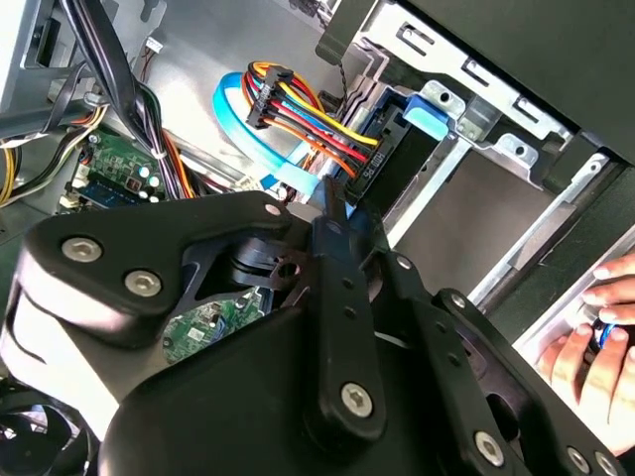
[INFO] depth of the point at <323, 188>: 146 millimeters
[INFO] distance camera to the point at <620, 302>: 333 millimeters
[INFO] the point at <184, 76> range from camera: 287 millimeters
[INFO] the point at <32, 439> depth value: 300 millimeters
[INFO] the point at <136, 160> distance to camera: 296 millimeters
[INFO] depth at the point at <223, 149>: 307 millimeters
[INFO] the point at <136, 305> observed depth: 66 millimeters
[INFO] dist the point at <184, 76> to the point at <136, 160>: 72 millimeters
